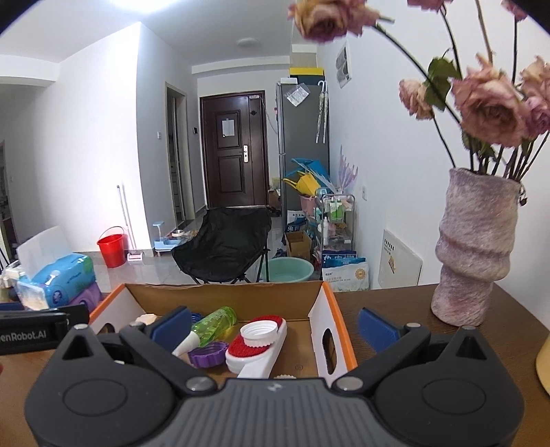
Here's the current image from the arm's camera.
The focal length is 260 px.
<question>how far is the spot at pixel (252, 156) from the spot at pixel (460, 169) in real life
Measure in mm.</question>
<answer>4332mm</answer>
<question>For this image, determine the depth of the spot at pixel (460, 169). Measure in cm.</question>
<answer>27.2cm</answer>
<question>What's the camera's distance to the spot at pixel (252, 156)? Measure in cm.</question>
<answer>428.0cm</answer>
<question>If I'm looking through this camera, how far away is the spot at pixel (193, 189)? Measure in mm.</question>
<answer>3902mm</answer>
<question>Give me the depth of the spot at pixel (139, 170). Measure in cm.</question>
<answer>225.1cm</answer>
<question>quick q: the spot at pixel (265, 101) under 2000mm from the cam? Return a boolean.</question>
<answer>False</answer>
